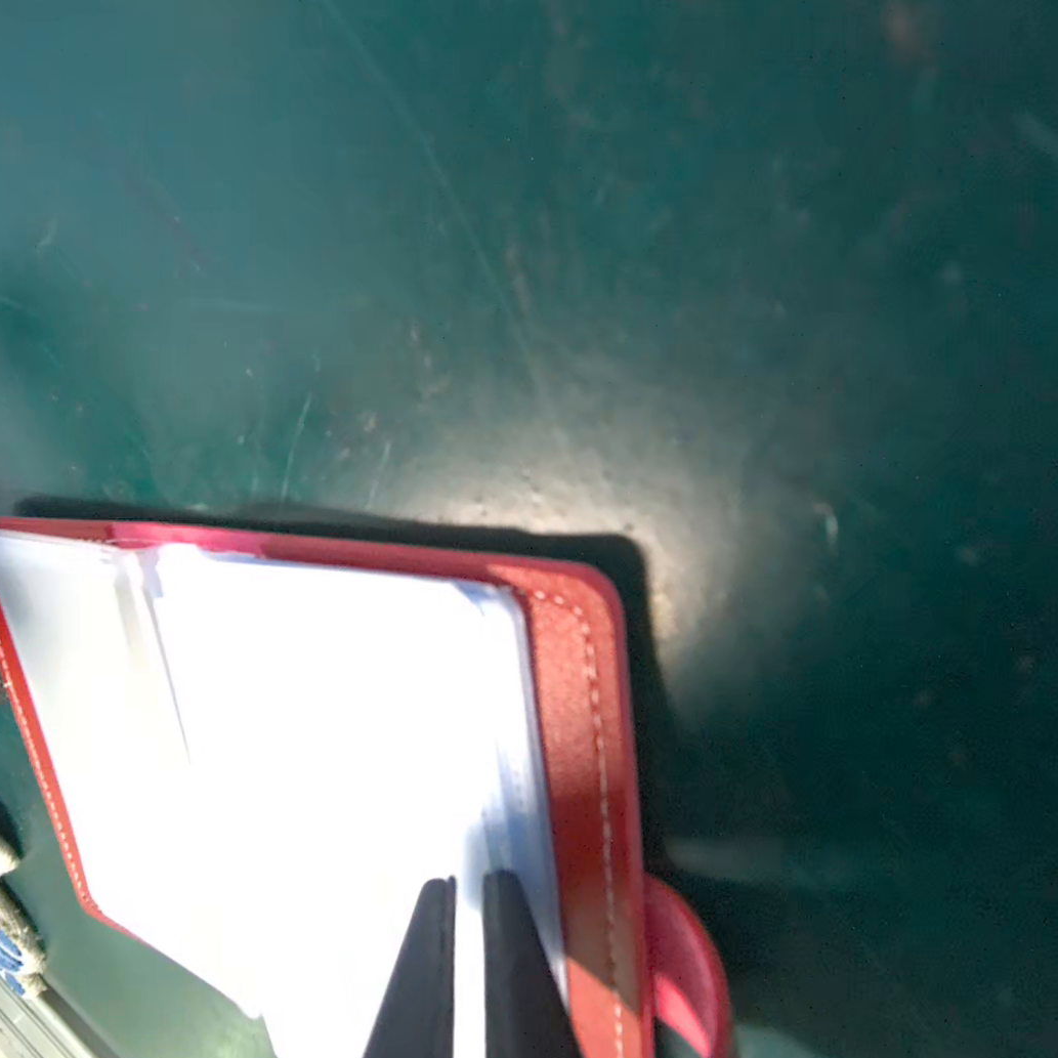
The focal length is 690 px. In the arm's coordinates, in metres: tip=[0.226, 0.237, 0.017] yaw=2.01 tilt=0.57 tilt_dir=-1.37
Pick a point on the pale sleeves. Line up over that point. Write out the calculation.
Pale sleeves: pixel (298, 759)
Going straight down, the gripper lands at: (493, 929)
Offset right in the image ≈ -0.034 m
Offset up in the image ≈ 0.014 m
Image right, in the arm's axes = (cos(yaw), sin(yaw)) = (cos(2.01), sin(2.01)) = (-0.425, 0.905)
Image up, in the arm's axes = (-sin(yaw), cos(yaw)) = (-0.905, -0.425)
Move = offset right × image right + offset up × image up = -0.034 × (-0.425, 0.905) + 0.014 × (-0.905, -0.425) = (0.002, -0.037) m
New position = tip + move = (0.226, 0.237) + (0.002, -0.037) = (0.228, 0.200) m
Distance to move = √(0.002² + (-0.037)²) = 0.037 m
Already lined up (within 0.02 m)? 0.037 ≥ 0.02, so no
